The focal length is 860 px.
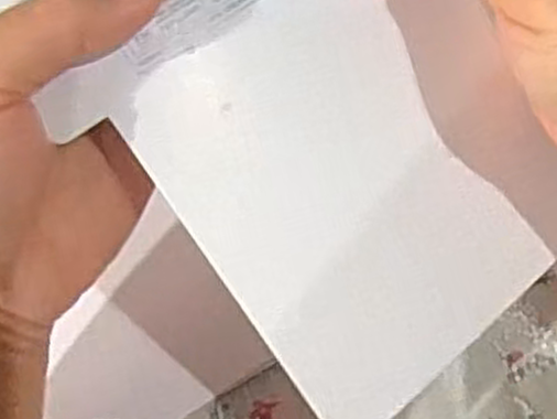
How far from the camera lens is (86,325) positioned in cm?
32.4

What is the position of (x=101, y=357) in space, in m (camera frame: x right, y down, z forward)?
(-0.064, 0.053, 0.319)

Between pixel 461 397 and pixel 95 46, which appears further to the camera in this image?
pixel 461 397

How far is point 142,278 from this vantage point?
33.6cm

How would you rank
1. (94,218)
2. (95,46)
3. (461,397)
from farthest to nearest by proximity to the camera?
(461,397) > (94,218) > (95,46)

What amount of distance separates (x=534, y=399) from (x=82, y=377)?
16.0cm

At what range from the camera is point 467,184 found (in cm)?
28.4

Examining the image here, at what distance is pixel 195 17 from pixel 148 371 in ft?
0.435

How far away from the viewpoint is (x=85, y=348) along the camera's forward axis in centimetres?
31.9

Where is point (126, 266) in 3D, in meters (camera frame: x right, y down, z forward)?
(-0.058, 0.021, 0.336)

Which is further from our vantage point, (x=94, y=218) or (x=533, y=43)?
(x=94, y=218)

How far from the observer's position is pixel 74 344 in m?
0.319

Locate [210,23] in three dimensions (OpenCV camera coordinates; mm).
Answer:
(-20, -55, 256)

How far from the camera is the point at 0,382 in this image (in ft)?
0.817

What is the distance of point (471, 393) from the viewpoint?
310 millimetres

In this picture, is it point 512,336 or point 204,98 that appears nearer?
point 204,98

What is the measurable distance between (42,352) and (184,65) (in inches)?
3.79

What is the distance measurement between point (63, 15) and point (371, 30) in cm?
10.0

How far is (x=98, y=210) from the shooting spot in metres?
0.264

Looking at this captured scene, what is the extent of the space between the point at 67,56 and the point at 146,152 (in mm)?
36

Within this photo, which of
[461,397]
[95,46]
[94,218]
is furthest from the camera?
[461,397]

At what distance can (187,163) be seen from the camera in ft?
0.832

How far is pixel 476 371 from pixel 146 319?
12.2cm
